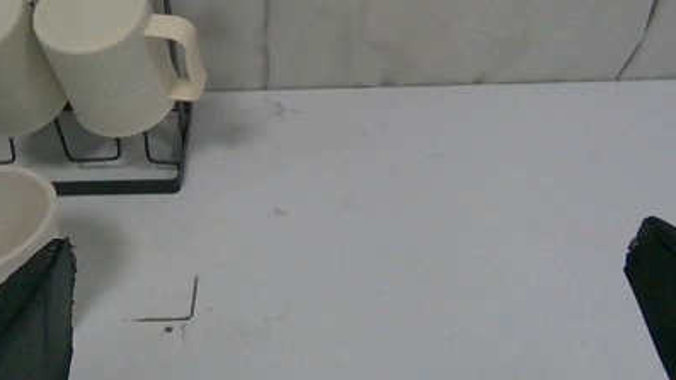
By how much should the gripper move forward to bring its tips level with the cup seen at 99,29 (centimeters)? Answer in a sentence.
Measured along the approach axis, the fingertips are short of the cup seen at 99,29 by 30.8 centimeters.

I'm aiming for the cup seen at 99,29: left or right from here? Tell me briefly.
The cup seen at 99,29 lies to the gripper's left.

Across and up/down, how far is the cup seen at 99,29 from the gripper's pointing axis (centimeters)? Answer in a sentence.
The gripper should go 11.4 centimeters to the left and 10.9 centimeters down.

